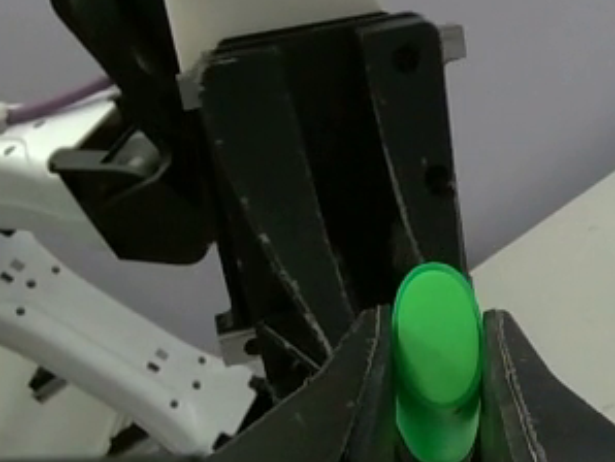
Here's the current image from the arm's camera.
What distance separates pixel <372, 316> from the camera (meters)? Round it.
Roughly 0.14 m from the viewpoint.

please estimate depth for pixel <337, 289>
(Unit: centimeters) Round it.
The camera is 20 cm from pixel <337, 289>.

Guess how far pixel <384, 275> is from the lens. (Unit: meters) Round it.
Pixel <384, 275> sits about 0.23 m away.

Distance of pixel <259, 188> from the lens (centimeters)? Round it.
Estimated at 20 cm.

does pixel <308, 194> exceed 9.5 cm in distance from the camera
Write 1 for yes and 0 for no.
1

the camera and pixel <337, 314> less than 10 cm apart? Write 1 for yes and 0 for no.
0

